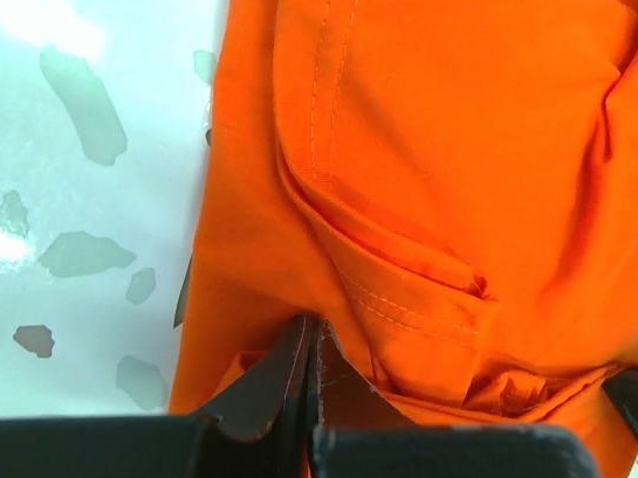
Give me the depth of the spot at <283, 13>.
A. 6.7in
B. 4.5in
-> B.
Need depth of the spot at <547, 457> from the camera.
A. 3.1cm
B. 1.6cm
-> A.
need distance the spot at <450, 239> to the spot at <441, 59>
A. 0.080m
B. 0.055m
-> B.
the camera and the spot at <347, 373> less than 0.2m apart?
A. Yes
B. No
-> A.
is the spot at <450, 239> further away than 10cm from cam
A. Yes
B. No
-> A.
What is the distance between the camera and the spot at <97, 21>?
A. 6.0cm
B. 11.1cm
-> B.
